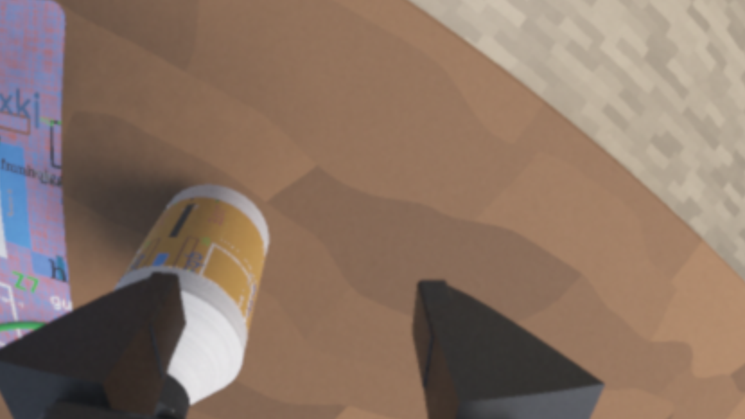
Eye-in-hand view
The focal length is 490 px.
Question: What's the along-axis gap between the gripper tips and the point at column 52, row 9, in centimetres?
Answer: 12.1 centimetres

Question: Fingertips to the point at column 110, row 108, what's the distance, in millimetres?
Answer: 165 millimetres

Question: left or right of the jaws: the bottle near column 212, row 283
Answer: Left

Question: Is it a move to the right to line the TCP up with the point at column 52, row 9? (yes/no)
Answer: No

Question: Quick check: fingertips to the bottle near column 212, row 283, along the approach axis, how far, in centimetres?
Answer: 5.0 centimetres

